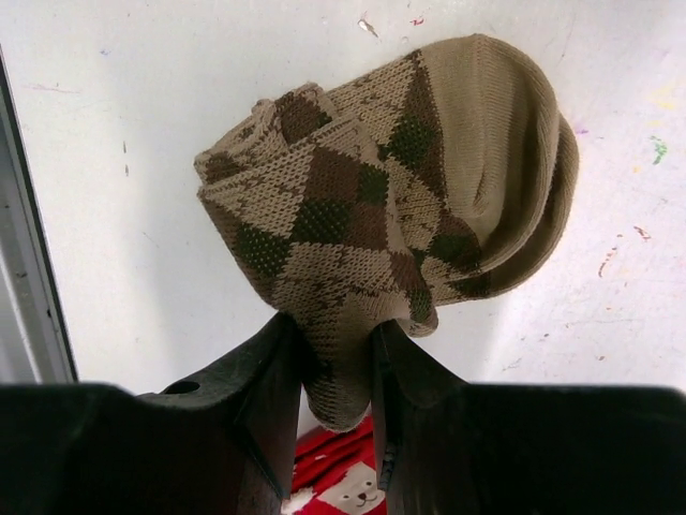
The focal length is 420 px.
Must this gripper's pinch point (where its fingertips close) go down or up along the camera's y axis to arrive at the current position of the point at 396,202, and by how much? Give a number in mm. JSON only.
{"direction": "up", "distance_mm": 35}

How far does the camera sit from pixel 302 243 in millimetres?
106

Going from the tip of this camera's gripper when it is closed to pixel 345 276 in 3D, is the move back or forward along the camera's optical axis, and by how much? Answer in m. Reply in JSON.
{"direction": "back", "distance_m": 0.038}

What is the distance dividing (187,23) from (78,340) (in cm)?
13.8

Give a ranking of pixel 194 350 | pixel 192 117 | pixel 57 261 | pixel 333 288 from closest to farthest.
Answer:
pixel 333 288 → pixel 192 117 → pixel 57 261 → pixel 194 350

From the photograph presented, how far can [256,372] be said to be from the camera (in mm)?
83

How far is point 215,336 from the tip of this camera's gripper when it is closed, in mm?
63

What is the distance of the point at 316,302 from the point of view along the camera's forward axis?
0.370ft

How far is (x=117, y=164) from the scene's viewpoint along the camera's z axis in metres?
0.143

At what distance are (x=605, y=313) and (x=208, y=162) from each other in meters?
0.167

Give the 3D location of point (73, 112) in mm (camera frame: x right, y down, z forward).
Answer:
(-90, -46, 134)

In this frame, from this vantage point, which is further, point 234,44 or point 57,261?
point 57,261

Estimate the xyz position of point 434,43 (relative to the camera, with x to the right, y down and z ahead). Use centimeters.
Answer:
(2.4, -6.2, 12.3)

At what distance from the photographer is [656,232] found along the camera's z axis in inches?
6.25

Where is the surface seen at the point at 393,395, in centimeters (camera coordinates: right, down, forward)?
(0.7, 2.2, 6.8)

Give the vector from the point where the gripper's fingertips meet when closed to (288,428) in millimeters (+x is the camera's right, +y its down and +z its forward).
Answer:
(-11, 26, -40)

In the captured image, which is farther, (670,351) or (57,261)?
(670,351)

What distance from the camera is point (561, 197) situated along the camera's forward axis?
0.129 m

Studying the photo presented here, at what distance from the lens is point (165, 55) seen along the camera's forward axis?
0.416ft

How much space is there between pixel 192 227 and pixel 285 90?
0.061m

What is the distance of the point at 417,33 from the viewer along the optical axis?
0.411 ft

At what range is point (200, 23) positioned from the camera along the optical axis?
123 millimetres

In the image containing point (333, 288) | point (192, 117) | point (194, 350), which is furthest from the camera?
point (194, 350)

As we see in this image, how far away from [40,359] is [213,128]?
13.6 cm

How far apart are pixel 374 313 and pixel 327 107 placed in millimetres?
57

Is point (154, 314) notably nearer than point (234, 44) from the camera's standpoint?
No

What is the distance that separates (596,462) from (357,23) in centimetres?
12.6
